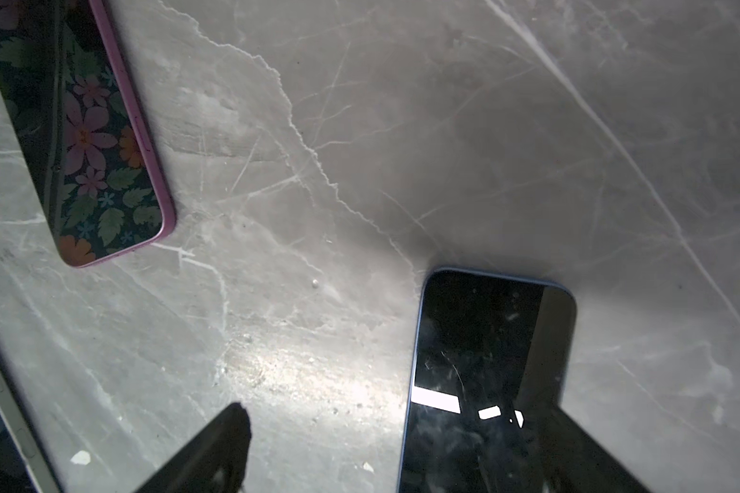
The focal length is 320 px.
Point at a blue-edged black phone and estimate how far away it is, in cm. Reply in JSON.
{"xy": [480, 346], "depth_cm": 15.9}
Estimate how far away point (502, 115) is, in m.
0.159
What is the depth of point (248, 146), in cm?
17.3
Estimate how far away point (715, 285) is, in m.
0.153
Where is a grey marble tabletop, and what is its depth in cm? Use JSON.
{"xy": [405, 108], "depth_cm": 16.3}
